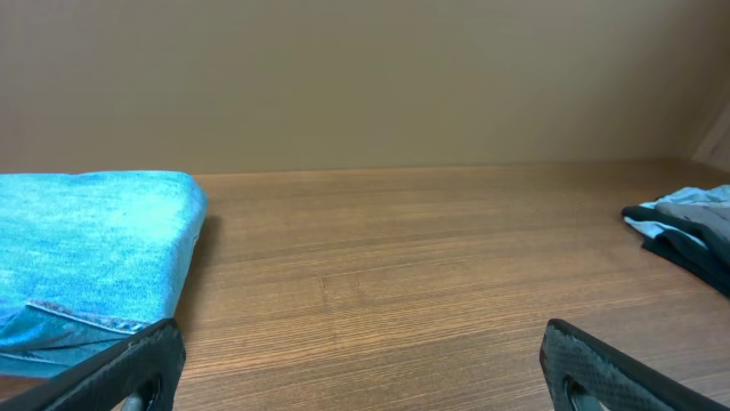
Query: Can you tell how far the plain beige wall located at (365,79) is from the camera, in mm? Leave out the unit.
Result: 579
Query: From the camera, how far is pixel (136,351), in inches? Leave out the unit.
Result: 3.0
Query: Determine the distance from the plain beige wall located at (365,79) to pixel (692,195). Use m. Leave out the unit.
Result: 0.575
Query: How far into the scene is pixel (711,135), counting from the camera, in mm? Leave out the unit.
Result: 845
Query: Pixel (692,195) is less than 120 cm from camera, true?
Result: yes
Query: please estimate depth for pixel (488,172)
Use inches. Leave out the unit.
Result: 27.1
